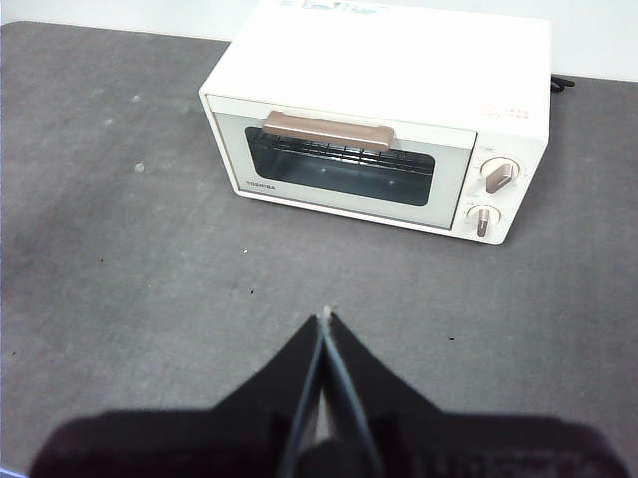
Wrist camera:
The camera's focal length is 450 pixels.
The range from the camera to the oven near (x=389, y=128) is 453mm.
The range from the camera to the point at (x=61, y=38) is 908mm.
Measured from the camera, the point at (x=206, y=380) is 506mm away.
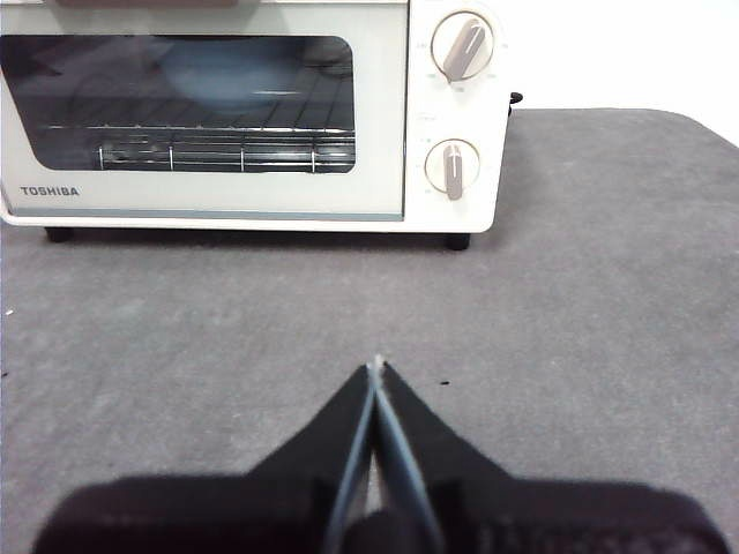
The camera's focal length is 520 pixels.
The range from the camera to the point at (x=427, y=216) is 372mm.
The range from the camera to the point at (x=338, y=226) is 380mm.
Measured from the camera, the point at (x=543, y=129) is 654mm away.
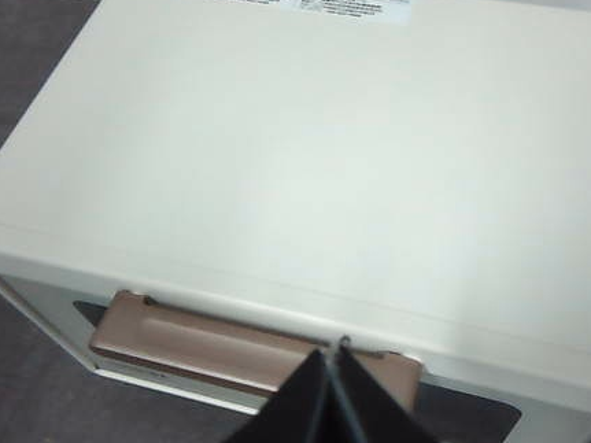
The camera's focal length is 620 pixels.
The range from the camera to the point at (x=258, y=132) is 288mm.
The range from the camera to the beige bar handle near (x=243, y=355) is 245mm.
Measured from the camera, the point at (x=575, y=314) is 225mm away.
